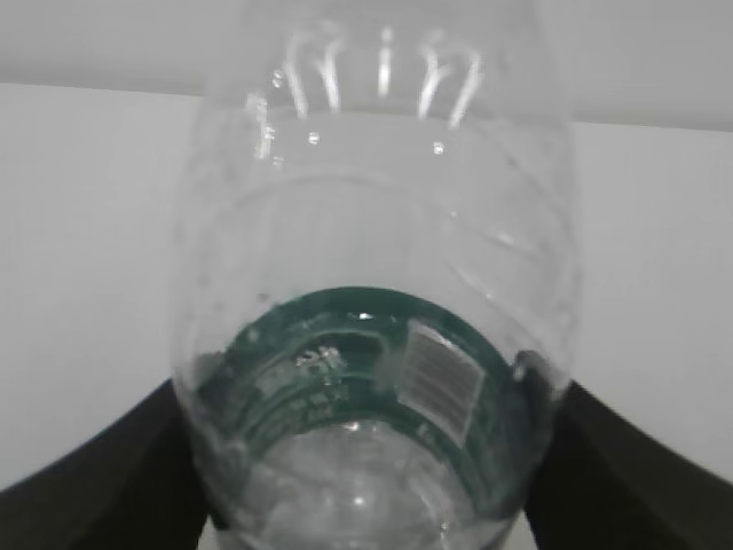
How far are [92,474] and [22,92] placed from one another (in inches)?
13.91

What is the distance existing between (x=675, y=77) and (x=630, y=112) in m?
0.034

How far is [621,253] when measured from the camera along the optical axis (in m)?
0.254

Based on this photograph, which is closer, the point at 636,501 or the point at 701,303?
the point at 636,501

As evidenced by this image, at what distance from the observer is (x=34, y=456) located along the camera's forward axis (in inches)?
6.71

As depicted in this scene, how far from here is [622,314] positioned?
22.5 centimetres

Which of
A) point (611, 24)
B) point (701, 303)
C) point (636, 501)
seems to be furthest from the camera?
point (611, 24)

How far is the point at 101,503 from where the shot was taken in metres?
0.070

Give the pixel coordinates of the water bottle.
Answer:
(378, 229)

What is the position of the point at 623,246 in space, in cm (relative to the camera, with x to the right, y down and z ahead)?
(11.6, -0.3, 25.7)

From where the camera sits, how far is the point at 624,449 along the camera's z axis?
0.082 meters

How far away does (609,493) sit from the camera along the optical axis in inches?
3.10

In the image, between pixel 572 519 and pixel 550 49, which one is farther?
pixel 550 49

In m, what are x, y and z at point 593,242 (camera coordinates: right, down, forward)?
(0.103, -0.006, 0.259)

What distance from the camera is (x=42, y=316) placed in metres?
0.212

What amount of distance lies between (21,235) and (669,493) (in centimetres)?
26.1

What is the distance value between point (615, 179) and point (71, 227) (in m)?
0.270

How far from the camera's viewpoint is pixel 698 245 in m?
0.259
